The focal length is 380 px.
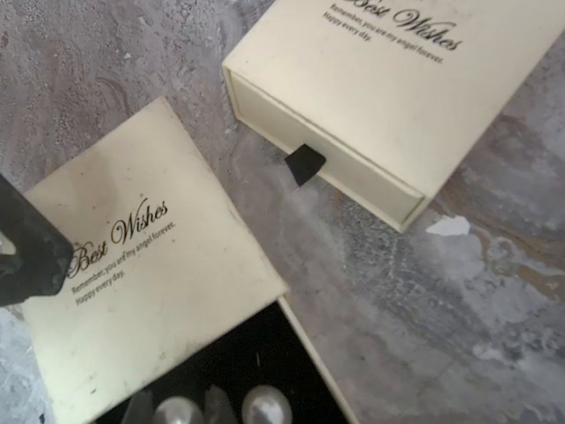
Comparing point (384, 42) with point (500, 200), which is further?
point (500, 200)

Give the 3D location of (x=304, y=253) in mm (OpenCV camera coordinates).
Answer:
(6, 14, 150)

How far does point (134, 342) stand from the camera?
106 mm

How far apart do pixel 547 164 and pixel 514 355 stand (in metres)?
0.06

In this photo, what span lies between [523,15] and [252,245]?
0.10 meters

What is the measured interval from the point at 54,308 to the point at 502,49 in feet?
0.51

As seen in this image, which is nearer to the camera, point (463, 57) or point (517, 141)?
point (463, 57)

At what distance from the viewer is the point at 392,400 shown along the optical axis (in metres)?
0.14

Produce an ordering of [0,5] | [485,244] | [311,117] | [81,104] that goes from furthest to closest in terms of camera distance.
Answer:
[0,5] > [81,104] > [485,244] > [311,117]

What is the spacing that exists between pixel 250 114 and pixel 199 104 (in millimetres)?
32

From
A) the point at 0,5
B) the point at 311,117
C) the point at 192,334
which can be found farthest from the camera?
the point at 0,5

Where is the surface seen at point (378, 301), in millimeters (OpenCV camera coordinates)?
(30, 28, 145)

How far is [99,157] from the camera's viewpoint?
0.410 ft

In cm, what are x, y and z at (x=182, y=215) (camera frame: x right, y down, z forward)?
(-3.2, 0.1, 11.8)

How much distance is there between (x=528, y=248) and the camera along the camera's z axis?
150 mm

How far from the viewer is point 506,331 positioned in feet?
0.47

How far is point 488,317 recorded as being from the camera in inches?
5.65

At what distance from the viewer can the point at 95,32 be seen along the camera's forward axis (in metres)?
0.19

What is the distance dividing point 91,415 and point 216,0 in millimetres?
180

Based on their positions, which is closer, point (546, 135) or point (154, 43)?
point (546, 135)

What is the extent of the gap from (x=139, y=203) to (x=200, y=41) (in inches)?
3.92

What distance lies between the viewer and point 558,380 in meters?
0.14

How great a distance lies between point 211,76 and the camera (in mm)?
176
